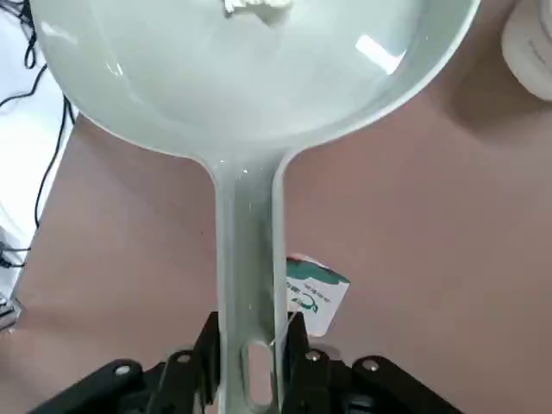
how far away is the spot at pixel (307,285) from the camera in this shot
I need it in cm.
Roughly 48.9 centimeters from the viewpoint.
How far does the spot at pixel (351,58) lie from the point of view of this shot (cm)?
I'd say 19.1 centimeters.
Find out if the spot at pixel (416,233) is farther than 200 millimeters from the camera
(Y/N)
Y
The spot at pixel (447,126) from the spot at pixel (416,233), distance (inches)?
Somewhere around 5.4 inches.
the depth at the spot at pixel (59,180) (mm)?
It's about 608 millimeters away.
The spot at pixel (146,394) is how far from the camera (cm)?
The camera is 8.3 centimeters from the spot at pixel (146,394).
